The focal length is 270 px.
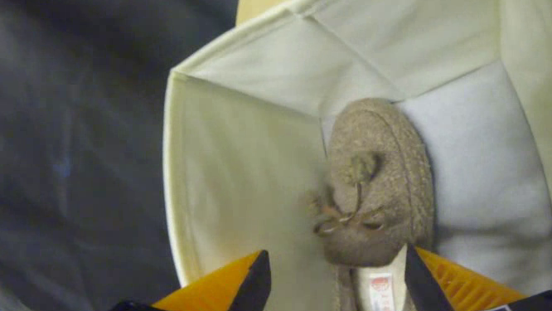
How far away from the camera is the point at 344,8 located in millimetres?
118

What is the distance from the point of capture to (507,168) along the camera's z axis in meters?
0.15

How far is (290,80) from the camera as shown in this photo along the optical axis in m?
0.20

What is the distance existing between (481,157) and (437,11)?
13.5 cm

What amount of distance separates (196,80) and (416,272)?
7.70 inches

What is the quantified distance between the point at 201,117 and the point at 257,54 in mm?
61

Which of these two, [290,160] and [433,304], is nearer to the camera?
[433,304]

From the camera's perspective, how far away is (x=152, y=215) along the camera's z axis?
0.41 m

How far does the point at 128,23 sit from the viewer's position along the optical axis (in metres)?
0.43

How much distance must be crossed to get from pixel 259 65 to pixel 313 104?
0.262 ft

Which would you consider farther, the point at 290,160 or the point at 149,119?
the point at 149,119

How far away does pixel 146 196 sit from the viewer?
1.366 feet

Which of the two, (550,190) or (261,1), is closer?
(550,190)

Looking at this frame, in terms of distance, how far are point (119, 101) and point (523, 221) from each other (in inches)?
21.85

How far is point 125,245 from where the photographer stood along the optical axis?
14.27 inches

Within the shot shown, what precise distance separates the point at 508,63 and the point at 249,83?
204 millimetres

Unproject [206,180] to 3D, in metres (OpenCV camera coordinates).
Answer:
(-0.045, 0.018, 0.173)

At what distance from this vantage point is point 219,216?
0.17 meters

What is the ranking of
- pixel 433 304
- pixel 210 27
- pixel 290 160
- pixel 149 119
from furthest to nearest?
pixel 210 27, pixel 149 119, pixel 290 160, pixel 433 304

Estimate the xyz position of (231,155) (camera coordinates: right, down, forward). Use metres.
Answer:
(-0.032, 0.000, 0.192)

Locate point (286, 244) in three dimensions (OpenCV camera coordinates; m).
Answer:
(0.006, 0.078, 0.201)

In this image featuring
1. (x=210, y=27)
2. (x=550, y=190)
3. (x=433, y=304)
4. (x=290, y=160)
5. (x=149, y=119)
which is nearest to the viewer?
(x=433, y=304)

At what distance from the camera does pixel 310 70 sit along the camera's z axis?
7.19 inches
